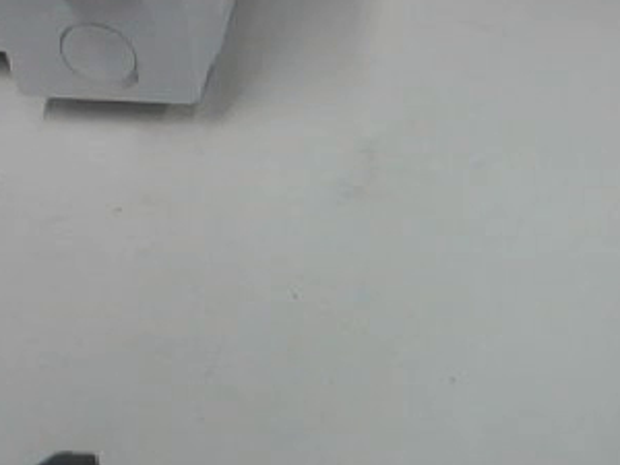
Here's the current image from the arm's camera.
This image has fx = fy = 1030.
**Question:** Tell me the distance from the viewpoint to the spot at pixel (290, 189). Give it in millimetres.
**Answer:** Its depth is about 506 millimetres.

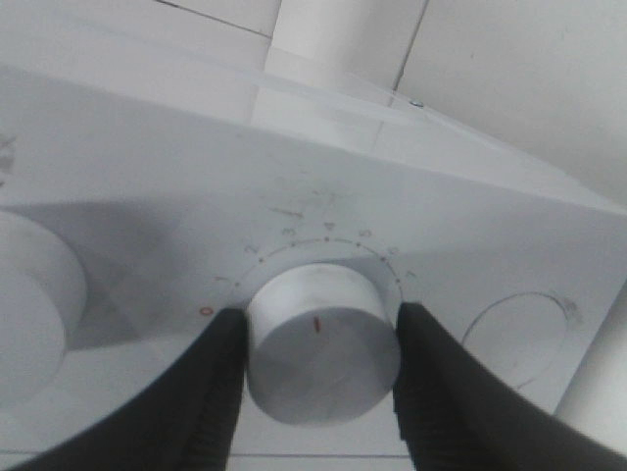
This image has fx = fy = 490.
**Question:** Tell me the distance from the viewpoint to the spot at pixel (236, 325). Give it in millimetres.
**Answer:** Its depth is about 105 millimetres.

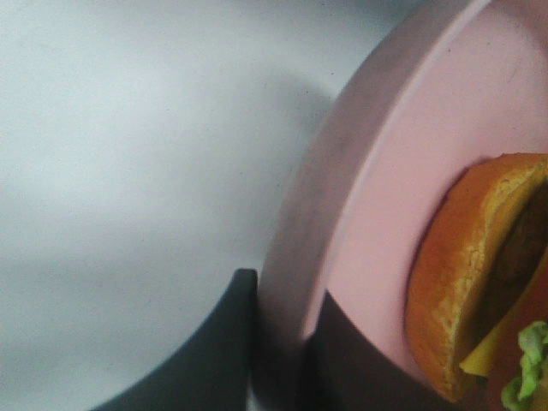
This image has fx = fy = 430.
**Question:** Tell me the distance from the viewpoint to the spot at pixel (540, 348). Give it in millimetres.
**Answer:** Its depth is about 122 millimetres.

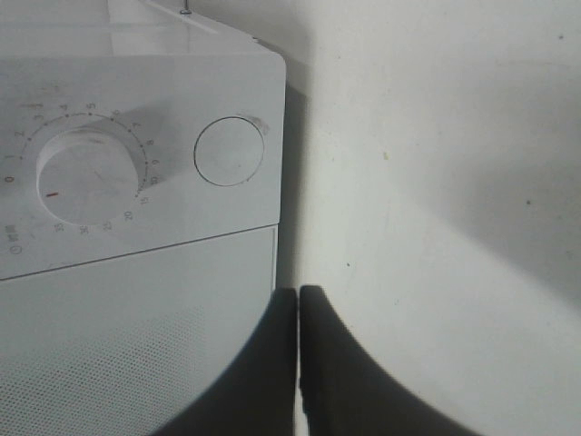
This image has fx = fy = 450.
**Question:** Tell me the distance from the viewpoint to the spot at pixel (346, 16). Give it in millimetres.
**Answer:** Its depth is about 194 millimetres.

